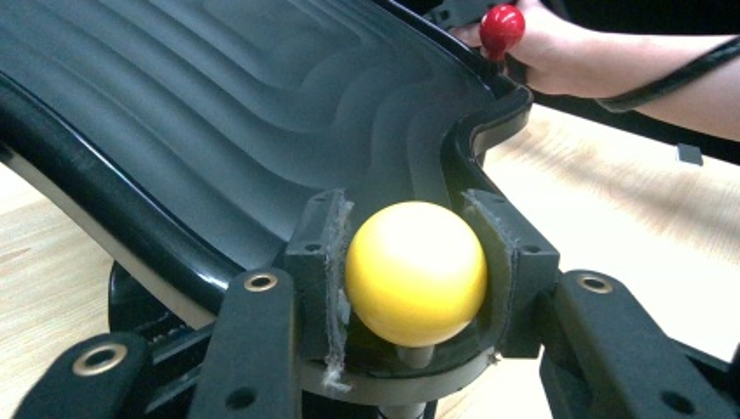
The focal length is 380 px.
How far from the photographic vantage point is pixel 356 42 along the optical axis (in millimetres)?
246

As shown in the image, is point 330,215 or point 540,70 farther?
point 540,70

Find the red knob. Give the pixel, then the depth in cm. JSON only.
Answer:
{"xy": [501, 27], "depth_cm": 26.8}

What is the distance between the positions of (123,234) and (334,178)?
8.0 cm

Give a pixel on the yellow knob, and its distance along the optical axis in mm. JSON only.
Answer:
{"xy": [416, 271], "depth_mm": 79}

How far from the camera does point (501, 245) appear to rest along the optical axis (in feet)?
0.260

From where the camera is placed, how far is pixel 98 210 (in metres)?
0.112

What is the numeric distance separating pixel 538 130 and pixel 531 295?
443 mm

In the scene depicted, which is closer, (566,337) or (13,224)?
(566,337)

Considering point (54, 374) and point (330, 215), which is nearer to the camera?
point (54, 374)

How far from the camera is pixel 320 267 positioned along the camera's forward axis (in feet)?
0.246

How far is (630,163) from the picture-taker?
15.92 inches

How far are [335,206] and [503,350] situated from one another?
4.9 centimetres

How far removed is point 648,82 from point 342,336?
0.341 metres

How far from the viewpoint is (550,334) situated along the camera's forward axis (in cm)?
7.3

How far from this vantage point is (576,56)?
1.051 feet

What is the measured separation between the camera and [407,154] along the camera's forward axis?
187 mm

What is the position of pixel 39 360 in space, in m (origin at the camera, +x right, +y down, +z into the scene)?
(-0.185, 0.084, 0.211)

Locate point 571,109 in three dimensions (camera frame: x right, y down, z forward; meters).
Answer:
(0.278, -0.140, 0.520)
